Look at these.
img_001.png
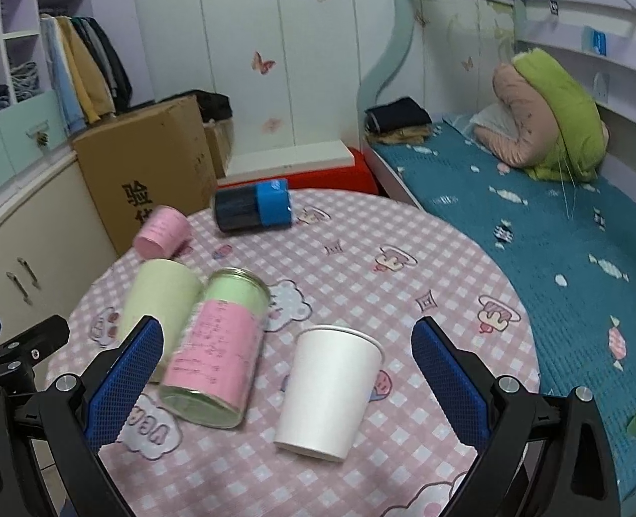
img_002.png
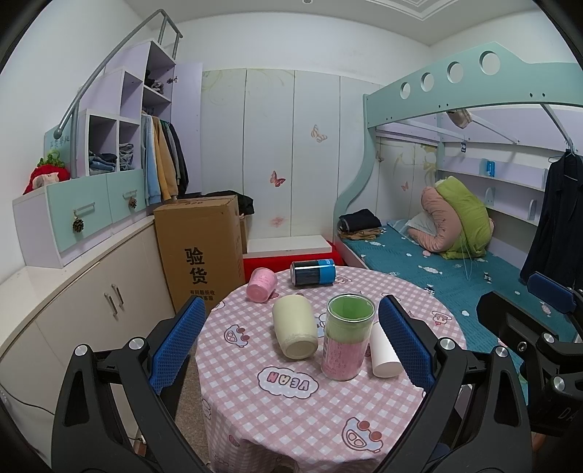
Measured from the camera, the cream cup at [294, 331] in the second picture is 0.335 meters away.
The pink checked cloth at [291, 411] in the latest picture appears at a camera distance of 0.245 meters.
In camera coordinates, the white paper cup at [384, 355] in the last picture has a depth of 0.285 meters.
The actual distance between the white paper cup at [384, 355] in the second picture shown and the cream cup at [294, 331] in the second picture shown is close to 0.149 meters.
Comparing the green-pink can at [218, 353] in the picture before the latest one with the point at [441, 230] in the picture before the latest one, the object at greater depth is the point at [441, 230] in the picture before the latest one.
